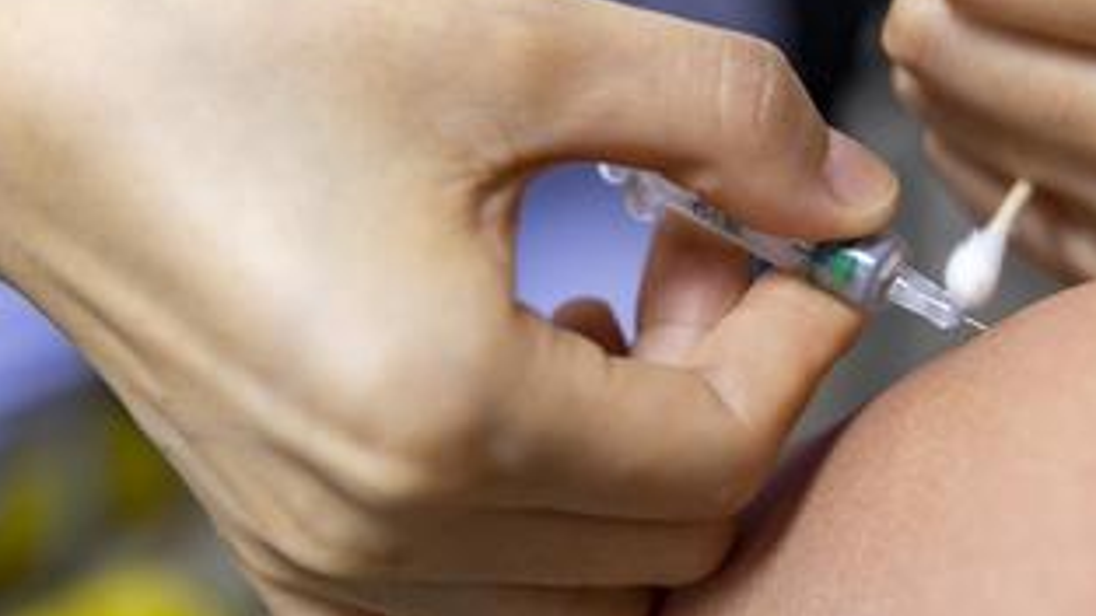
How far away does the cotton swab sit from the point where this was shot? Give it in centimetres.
43.8

